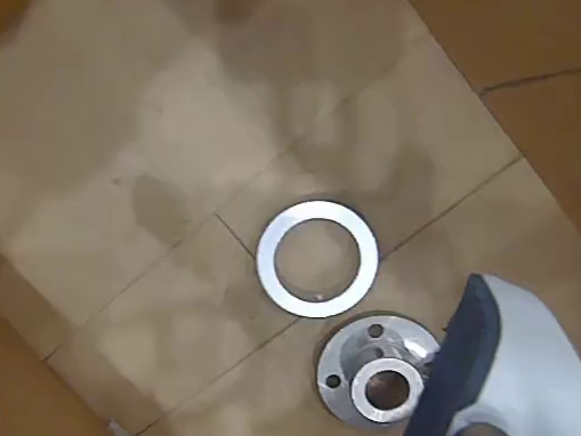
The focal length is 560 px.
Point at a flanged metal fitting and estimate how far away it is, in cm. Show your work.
Pixel: (361, 353)
Edges: (350, 425), (393, 314)
Size in pixels = √((393 − 350)² + (425 − 314)²) = 119 px
Actual size ≈ 5.5 cm
Distance from the camera = focal length × actual size / size in pixels = 560 × 5.5 / 119 = 25.9 cm
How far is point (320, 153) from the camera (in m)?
0.236
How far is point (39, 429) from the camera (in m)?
0.239
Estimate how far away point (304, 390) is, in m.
0.266
